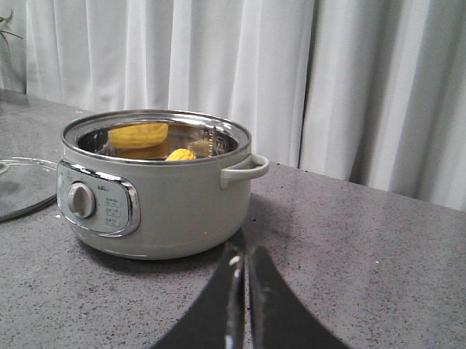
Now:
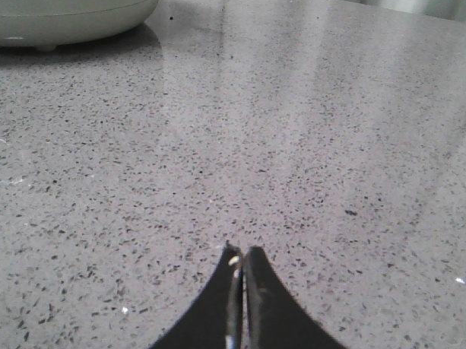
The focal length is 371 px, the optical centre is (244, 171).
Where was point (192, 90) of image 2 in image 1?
hidden
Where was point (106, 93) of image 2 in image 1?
hidden
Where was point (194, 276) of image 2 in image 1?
out of view
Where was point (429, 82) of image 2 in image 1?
out of view
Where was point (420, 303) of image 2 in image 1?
out of view
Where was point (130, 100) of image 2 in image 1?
hidden
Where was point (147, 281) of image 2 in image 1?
out of view
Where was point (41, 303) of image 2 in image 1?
out of view
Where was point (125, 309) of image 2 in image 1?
out of view
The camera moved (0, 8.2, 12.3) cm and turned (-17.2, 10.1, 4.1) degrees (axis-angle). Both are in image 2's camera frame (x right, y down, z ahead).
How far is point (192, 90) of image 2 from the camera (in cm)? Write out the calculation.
Same point in image 1: hidden, so can't triangulate
Depth by eye ≈ 29.1 cm
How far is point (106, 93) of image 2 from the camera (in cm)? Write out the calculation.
Same point in image 1: hidden, so can't triangulate
Depth by eye ≈ 27.2 cm
